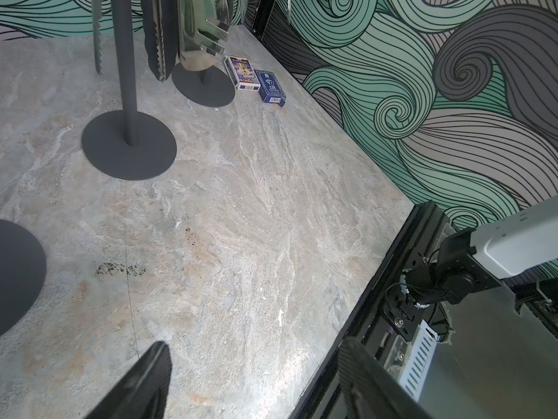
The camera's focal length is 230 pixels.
Prompt: Say the depth of the spot at (372, 198). Give it in cm. Digits only.
Response: 60.1

Prompt: Estimate depth: the spot at (291, 178). Give it in cm. Digits only.
Response: 50.8

Prompt: how far away is the spot at (13, 323) from the camera in this shot
Give it in cm. Digits only.
Response: 21.6

Prompt: is the spot at (526, 84) more distant from the lens than the spot at (207, 36)
(yes/no)
Response: yes

